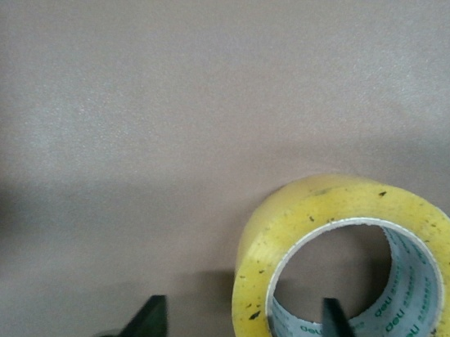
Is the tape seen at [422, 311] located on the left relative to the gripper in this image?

No.

